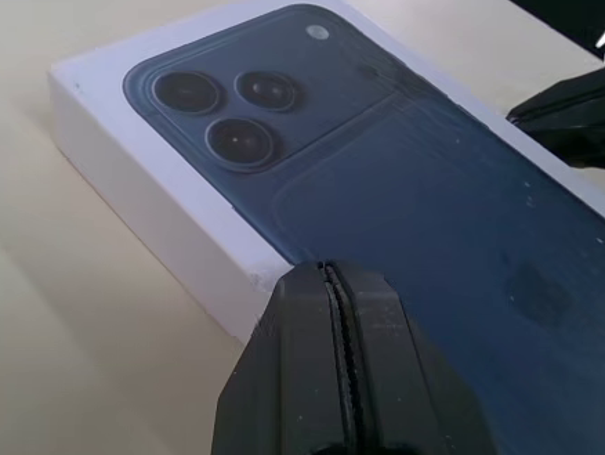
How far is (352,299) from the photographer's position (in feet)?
0.255

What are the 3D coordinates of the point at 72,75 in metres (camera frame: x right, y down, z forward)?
(-0.053, -0.035, 0.122)

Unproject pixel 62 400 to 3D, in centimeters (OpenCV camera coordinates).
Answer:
(-4.9, 3.6, 10.9)

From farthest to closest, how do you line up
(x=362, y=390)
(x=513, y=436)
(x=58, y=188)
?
(x=58, y=188), (x=513, y=436), (x=362, y=390)

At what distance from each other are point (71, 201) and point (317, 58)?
0.257 feet

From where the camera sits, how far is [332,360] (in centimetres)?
6.7

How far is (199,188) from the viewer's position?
111 millimetres

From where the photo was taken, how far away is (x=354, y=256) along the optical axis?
11.1cm

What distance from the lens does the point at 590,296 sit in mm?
128

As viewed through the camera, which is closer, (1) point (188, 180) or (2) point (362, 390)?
(2) point (362, 390)

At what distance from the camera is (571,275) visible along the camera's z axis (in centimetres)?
13.0

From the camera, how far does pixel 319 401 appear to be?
6.2 centimetres

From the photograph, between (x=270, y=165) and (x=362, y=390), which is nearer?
(x=362, y=390)

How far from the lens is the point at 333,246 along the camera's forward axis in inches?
4.38

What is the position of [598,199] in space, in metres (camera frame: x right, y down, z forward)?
(0.083, -0.008, 0.156)

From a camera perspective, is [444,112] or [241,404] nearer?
[241,404]

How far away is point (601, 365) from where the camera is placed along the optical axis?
117 millimetres

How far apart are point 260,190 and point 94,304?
1.94 inches

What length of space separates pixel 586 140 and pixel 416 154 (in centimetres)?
5.7

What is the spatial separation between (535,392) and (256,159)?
0.074 m

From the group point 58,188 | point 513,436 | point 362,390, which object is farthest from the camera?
point 58,188

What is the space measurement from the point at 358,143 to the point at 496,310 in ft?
0.165

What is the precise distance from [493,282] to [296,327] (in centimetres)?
6.5
